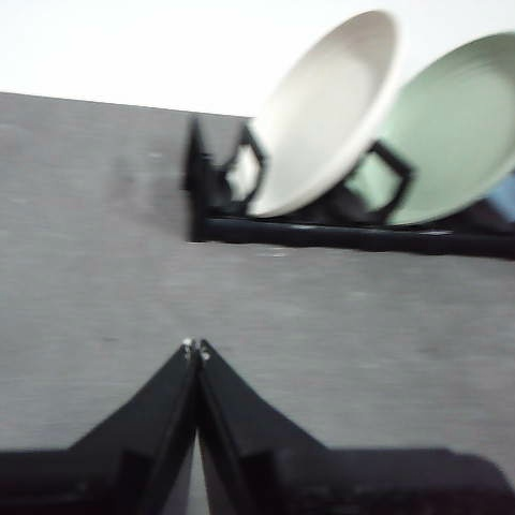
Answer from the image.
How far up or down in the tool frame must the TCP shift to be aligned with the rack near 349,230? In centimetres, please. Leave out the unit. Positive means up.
-6.2
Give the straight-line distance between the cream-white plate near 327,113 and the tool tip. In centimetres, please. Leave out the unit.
37.3
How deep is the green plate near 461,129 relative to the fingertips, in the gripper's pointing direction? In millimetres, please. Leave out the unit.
357
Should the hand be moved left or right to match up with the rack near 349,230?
right
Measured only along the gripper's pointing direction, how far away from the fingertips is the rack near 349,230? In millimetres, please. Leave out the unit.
316
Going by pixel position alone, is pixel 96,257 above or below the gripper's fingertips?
above
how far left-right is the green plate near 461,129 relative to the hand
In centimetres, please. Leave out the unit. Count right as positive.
24.9
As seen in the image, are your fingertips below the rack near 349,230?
yes
